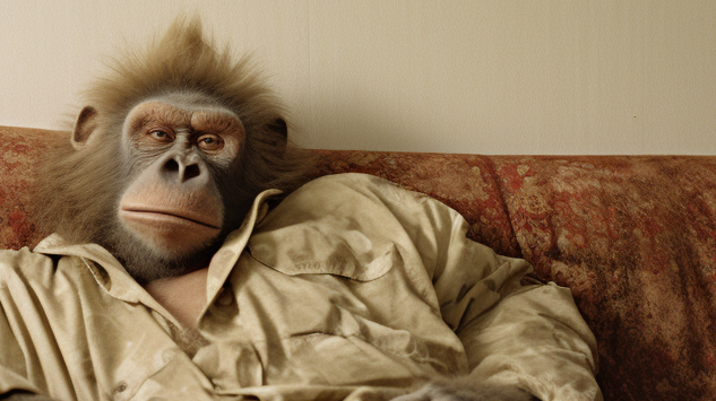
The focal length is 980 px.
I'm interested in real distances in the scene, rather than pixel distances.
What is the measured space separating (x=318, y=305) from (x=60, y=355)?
0.40 meters

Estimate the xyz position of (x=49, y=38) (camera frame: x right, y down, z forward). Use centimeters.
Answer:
(-65, -34, 209)

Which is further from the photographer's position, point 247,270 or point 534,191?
point 534,191

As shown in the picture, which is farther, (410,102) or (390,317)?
(410,102)

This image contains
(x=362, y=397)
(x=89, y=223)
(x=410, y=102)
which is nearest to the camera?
(x=362, y=397)

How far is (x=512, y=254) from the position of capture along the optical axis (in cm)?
188

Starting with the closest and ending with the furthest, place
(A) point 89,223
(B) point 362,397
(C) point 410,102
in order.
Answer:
(B) point 362,397 < (A) point 89,223 < (C) point 410,102

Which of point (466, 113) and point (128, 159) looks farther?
point (466, 113)

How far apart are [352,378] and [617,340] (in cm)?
61

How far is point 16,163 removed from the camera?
1831 mm

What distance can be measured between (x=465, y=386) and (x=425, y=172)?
0.61 meters

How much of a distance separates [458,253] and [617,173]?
1.48 ft

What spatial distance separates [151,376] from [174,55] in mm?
674

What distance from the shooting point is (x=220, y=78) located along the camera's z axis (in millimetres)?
1858

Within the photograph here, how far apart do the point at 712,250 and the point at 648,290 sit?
0.16 meters

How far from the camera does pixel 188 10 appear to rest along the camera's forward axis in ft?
6.92

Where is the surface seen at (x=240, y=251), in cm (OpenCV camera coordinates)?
(-19, 9, 162)

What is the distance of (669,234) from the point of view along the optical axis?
189 centimetres

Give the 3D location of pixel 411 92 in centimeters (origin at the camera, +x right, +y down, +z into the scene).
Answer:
(12, -24, 217)

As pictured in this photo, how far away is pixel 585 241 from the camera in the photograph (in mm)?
1867

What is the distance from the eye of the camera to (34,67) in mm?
2091

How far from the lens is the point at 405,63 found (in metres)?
2.16

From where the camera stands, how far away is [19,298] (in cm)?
153
